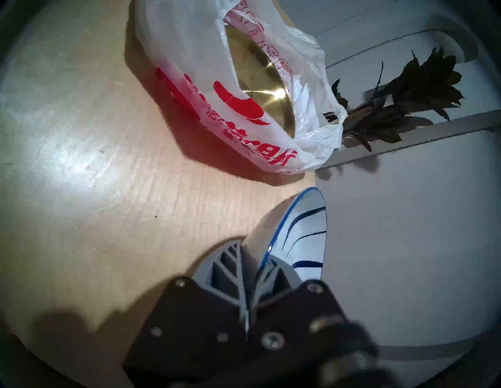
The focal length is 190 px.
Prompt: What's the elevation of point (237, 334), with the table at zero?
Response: 12.8 centimetres

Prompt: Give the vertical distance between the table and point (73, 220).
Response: 0.0 centimetres

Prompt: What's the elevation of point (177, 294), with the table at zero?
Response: 10.1 centimetres

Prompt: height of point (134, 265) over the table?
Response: 0.0 centimetres

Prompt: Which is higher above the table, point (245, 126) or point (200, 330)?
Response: point (200, 330)

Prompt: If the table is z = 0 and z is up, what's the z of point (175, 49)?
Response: 4.9 centimetres

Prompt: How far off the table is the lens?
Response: 17.3 centimetres

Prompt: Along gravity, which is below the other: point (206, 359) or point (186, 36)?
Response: point (186, 36)

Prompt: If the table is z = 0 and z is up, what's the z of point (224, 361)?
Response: 13.1 centimetres

